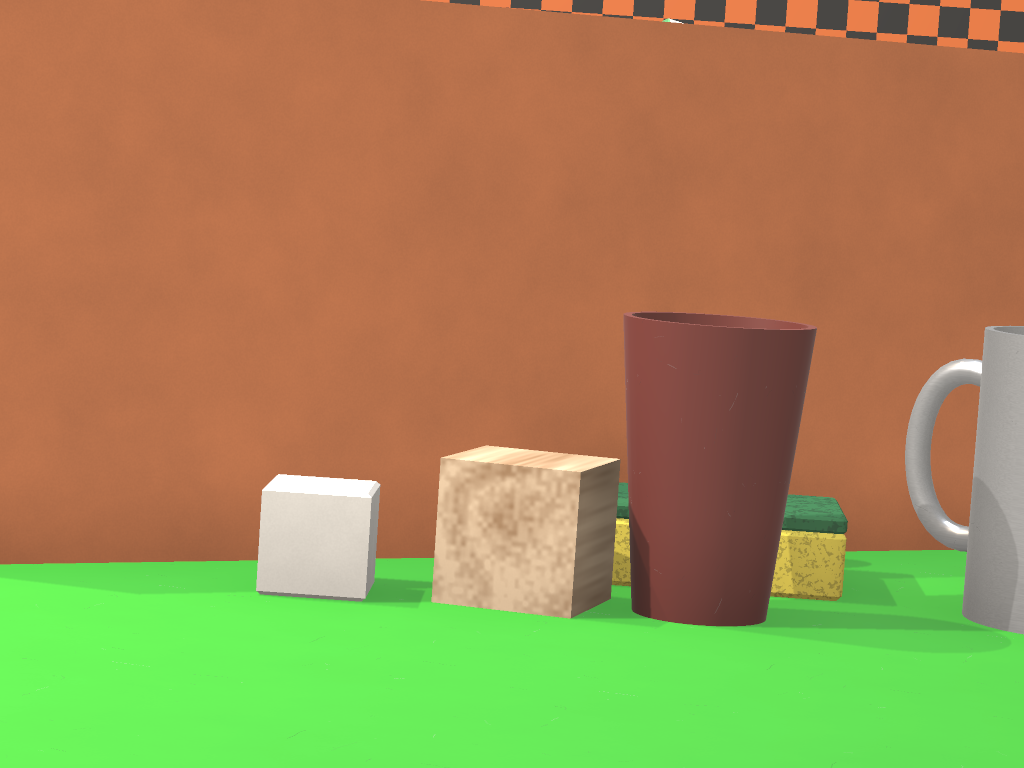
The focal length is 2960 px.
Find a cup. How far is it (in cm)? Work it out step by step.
Location: (710, 459)
Edges: (627, 463), (790, 476)
Apparent size = √((790 - 627)² + (476 - 463)²) = 164 px
Physical size ≈ 5.9 cm
Distance = focal length × physical size / apparent size = 2960 × 5.9 / 164 = 106.5 cm
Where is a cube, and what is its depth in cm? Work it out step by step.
Location: (318, 537)
Edges: (314, 597), (322, 477)
Apparent size = √((322 - 314)² + (597 - 477)²) = 120 px
Physical size ≈ 4.5 cm
Distance = focal length × physical size / apparent size = 2960 × 4.5 / 120 = 111.0 cm
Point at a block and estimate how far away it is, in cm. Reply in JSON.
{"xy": [525, 531], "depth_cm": 106.1}
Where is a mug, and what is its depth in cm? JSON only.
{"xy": [992, 478], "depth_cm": 110.2}
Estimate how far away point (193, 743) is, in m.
0.812
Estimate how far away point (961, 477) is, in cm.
130.7
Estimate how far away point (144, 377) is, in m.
1.114
